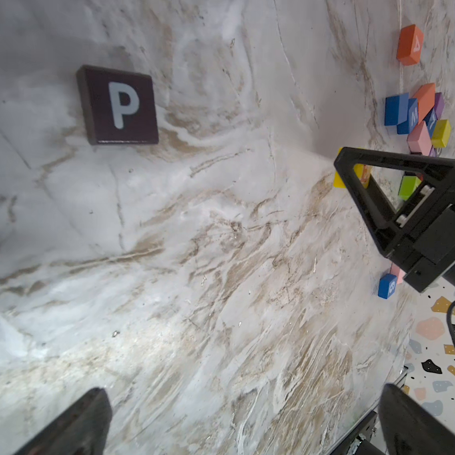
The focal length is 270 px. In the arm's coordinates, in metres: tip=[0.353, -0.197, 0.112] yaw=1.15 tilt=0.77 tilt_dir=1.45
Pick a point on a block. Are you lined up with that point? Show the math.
Block: at (412, 38)
Going straight down, the gripper lands at: (135, 303)
Offset right in the picture ≈ 0.316 m
Offset up in the picture ≈ 0.204 m
Picture right, in the arm's axes = (cos(yaw), sin(yaw)) = (cos(1.15), sin(1.15)) = (0.408, 0.913)
Picture up, in the arm's axes = (-sin(yaw), cos(yaw)) = (-0.913, 0.408)
Move = offset right × picture right + offset up × picture up = 0.316 × (0.408, 0.913) + 0.204 × (-0.913, 0.408) = (-0.057, 0.372) m
New position = tip + move = (0.353, -0.197) + (-0.057, 0.372) = (0.296, 0.175) m
Length of the move = √((-0.057)² + 0.372²) = 0.376 m
Lined up (within 0.02 m)? 0.376 ≥ 0.02, so no
